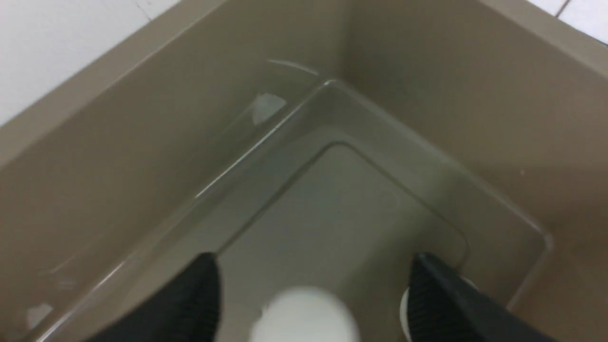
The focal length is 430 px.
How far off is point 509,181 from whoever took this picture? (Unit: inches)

10.2

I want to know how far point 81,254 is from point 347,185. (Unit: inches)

5.8

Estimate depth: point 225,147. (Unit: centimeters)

24.9

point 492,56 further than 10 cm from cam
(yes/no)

yes

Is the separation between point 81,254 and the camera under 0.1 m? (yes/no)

no

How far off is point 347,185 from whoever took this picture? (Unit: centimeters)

26.3

